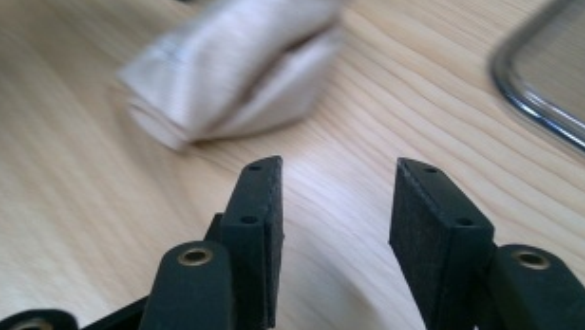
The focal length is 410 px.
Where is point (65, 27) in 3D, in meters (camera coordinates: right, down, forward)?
(-0.103, -0.062, 0.191)

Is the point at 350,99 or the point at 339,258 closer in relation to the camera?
the point at 339,258

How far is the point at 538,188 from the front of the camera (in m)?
0.143

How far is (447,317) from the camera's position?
76 mm

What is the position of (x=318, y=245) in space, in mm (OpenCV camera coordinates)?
(8, 26, 130)

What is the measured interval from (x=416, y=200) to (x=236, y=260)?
3.9 centimetres

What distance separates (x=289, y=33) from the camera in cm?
13.9

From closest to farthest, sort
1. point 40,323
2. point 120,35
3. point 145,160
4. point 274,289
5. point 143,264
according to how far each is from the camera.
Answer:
point 40,323
point 274,289
point 143,264
point 145,160
point 120,35

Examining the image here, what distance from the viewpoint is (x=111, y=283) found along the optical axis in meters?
0.123

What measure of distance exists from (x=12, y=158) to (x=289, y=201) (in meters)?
0.100

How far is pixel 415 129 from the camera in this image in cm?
15.8

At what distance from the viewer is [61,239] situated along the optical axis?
0.430 ft

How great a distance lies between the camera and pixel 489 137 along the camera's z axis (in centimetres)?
15.6

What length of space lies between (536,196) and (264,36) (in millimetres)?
108

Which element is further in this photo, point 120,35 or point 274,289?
point 120,35

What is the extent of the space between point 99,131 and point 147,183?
3.2cm

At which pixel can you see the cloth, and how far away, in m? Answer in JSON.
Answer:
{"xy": [245, 55], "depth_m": 0.136}

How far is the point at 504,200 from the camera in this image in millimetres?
140
